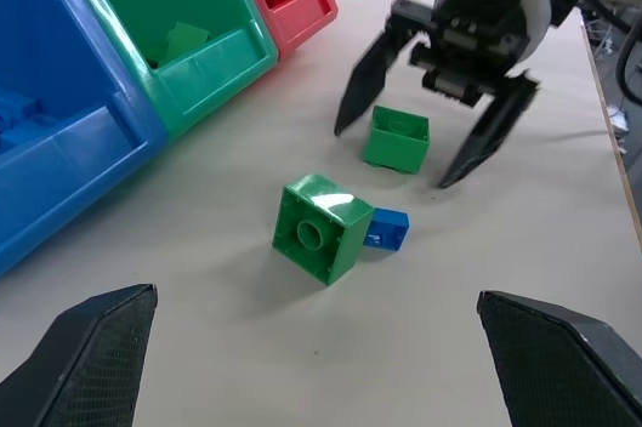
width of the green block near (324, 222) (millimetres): 39
